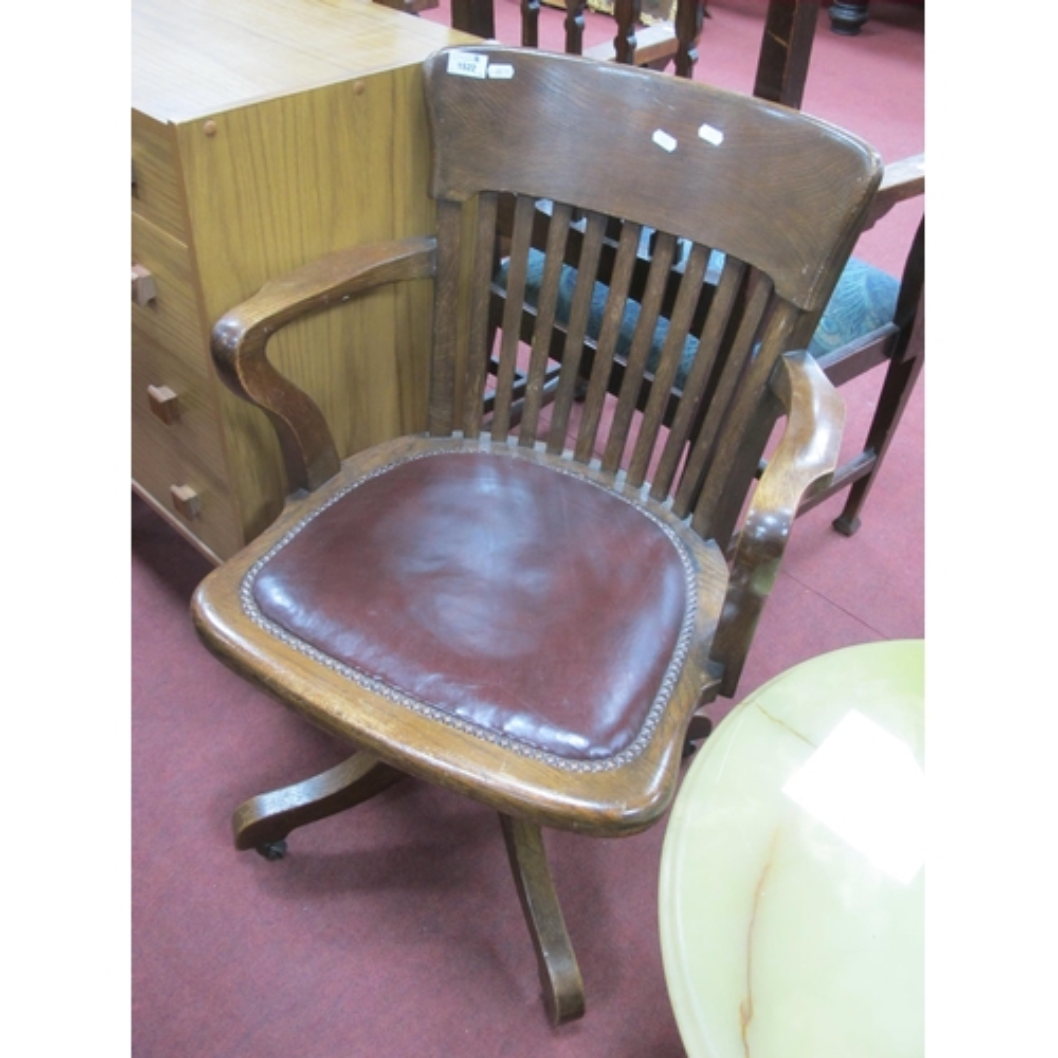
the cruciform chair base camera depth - 1.45 meters.
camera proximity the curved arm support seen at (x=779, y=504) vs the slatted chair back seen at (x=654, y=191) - The curved arm support.
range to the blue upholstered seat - 1.73 meters.
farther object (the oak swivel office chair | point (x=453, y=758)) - The oak swivel office chair.
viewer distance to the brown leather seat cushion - 1.31 meters.
